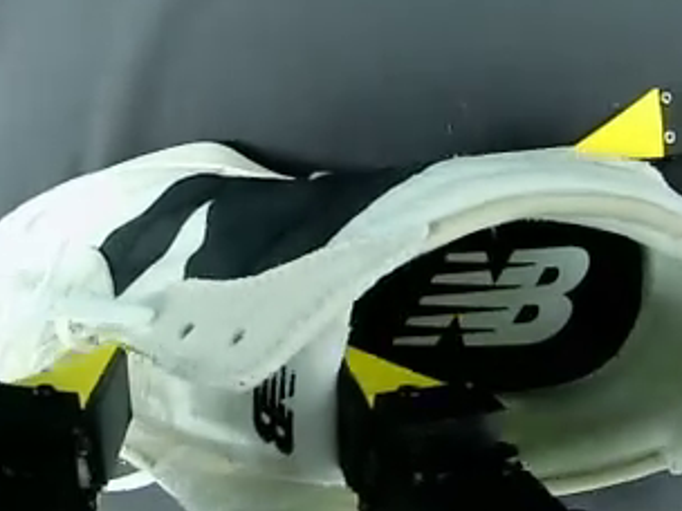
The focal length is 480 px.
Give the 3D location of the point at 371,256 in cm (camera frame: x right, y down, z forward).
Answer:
(0.6, 0.0, 8.8)

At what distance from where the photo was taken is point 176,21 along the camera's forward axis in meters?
0.176

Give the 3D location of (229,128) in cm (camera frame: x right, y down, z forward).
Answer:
(-4.4, -5.0, 18.0)

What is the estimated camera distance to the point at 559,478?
108mm

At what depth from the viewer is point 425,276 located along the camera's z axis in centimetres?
14.0

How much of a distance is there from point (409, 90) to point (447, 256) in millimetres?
66

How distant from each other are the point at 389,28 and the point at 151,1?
4.22 inches

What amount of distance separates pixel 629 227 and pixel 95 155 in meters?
0.209

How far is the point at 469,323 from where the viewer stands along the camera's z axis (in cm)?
14.0

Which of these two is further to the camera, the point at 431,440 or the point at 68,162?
the point at 68,162

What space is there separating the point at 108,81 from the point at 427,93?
0.461 feet

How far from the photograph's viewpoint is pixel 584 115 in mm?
156

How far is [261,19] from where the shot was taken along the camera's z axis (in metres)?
0.170

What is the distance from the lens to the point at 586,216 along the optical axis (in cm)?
9.6

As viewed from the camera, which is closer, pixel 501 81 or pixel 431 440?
pixel 431 440

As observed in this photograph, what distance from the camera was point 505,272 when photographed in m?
0.135

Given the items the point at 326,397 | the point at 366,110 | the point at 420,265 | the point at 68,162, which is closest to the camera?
the point at 326,397

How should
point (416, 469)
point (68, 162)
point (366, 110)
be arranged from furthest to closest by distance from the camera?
point (68, 162), point (366, 110), point (416, 469)

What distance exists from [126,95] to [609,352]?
0.214 m

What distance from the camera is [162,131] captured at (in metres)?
0.185

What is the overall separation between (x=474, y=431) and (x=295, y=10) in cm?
16.0

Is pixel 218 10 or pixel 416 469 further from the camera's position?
pixel 218 10

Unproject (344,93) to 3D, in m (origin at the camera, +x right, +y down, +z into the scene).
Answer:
(0.003, -0.060, 0.170)
